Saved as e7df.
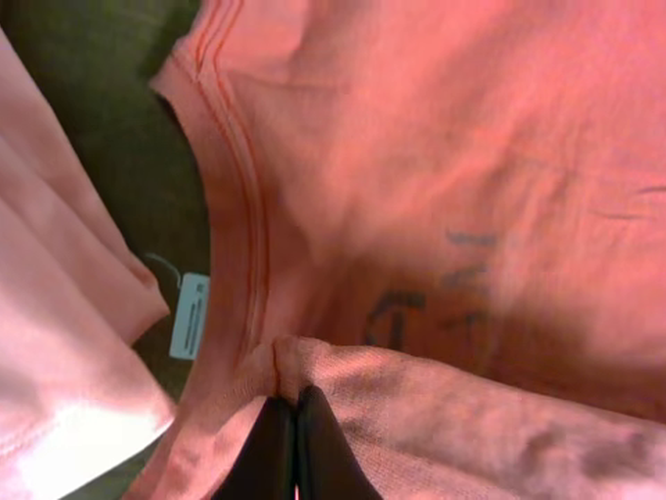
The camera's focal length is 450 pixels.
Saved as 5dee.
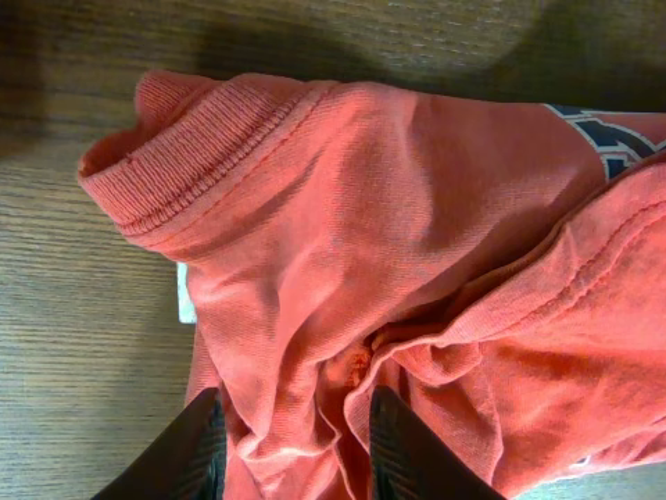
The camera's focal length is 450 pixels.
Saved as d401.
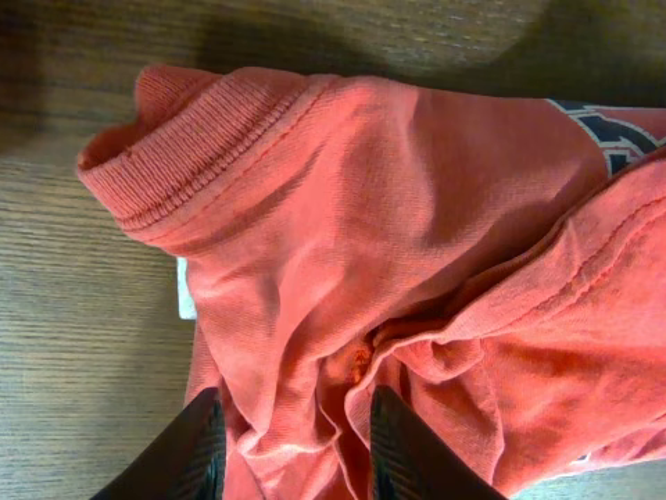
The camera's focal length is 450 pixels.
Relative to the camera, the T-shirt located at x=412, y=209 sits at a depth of 12.4 cm.
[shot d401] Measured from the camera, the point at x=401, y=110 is 11.8 cm away.
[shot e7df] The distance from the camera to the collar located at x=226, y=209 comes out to 17.3 cm.
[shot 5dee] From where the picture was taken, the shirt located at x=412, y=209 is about 12.3 cm away.
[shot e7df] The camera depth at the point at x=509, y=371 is 20.9 cm.
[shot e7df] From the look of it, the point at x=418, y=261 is 19.6 cm from the camera.
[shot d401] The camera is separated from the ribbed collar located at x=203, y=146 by 9.7 cm.
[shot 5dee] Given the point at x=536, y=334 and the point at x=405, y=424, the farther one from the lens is the point at x=536, y=334.
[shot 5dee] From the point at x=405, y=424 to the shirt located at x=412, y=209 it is 6.3 cm.
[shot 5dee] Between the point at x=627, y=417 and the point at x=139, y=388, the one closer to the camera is the point at x=139, y=388.
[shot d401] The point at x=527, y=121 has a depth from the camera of 13.5 cm.
